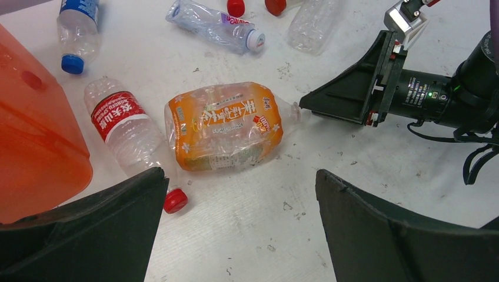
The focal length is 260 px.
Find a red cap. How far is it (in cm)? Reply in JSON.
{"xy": [177, 200], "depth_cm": 32.0}
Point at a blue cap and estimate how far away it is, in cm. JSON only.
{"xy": [72, 64], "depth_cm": 40.5}
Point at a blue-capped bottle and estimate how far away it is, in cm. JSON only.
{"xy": [77, 19], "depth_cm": 42.0}
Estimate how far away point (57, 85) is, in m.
0.405
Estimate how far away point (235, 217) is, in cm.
35.1
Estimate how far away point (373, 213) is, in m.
0.081
